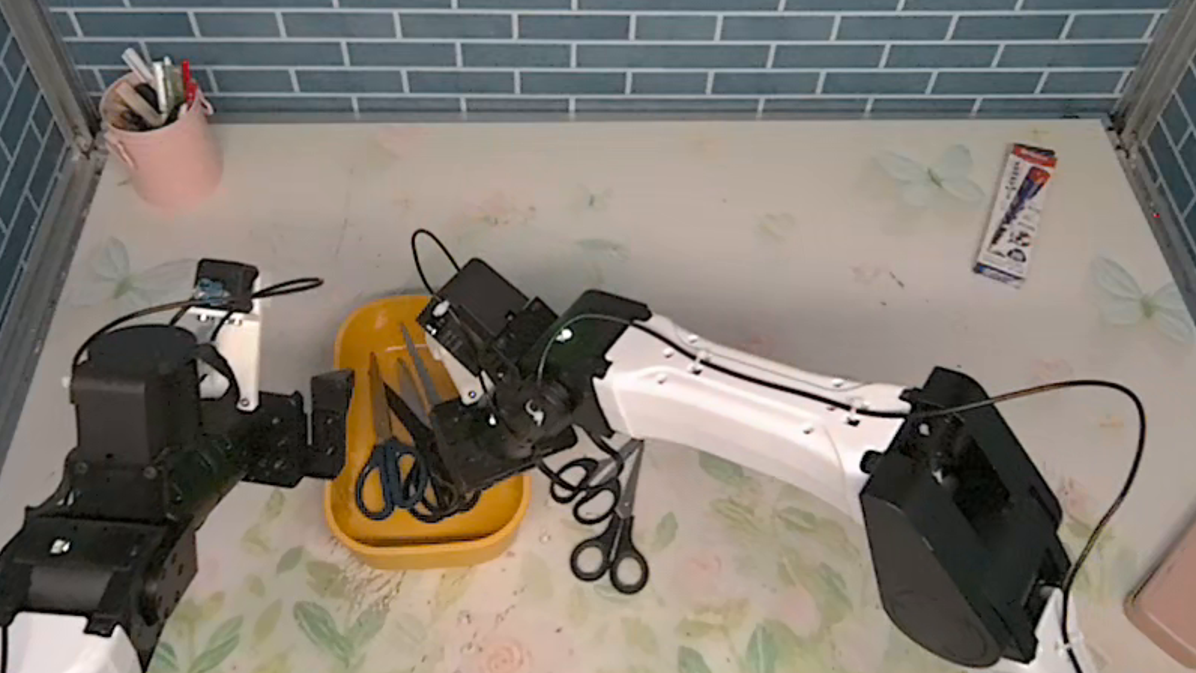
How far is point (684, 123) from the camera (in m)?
1.273
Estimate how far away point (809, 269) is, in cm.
110.6
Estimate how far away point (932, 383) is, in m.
0.568
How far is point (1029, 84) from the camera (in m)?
1.245
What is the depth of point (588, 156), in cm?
121.6
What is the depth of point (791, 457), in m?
0.576
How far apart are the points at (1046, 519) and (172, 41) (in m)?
0.973
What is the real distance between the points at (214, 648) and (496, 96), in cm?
64.1
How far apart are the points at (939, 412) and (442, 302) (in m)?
0.326
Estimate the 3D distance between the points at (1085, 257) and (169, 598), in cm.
92.8
